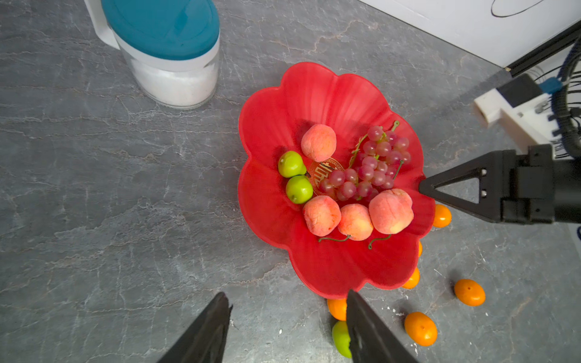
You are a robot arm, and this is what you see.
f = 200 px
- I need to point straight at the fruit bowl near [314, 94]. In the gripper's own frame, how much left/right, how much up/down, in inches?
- 1.5 inches right and 2.6 inches up
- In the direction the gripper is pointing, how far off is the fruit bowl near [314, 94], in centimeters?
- roughly 22.6 centimeters
